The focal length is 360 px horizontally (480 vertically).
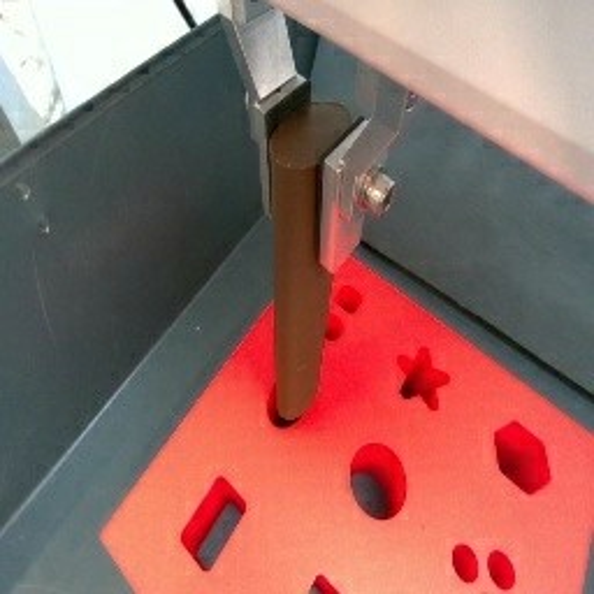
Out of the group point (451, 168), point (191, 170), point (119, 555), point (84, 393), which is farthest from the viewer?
point (451, 168)

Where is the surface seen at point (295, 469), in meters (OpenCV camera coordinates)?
(0.003, 0.082, 0.228)

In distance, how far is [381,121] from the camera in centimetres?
11.0

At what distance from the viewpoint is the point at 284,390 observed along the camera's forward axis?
198 mm

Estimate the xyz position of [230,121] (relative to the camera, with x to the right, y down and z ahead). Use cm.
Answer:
(-5.4, -12.0, 32.9)

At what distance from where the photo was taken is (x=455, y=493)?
8.74 inches

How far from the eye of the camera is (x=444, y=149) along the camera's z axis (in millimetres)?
334

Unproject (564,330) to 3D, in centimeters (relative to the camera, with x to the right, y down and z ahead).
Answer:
(23.4, 2.2, 30.5)

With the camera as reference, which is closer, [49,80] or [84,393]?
[49,80]

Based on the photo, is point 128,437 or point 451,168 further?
point 451,168

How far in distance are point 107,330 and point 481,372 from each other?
28.4cm

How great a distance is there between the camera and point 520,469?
252mm

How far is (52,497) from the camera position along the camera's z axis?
0.865ft

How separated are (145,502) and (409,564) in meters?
0.158

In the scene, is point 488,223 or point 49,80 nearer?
point 49,80

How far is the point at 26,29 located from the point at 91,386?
7.55 inches

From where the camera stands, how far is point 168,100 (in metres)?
0.276

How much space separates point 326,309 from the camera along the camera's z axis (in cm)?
16.4

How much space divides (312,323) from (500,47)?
0.111 metres

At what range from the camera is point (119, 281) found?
28.3 centimetres

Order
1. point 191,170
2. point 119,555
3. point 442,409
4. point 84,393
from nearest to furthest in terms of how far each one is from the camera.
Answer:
point 119,555
point 442,409
point 84,393
point 191,170

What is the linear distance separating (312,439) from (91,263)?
0.183m

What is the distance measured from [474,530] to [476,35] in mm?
216
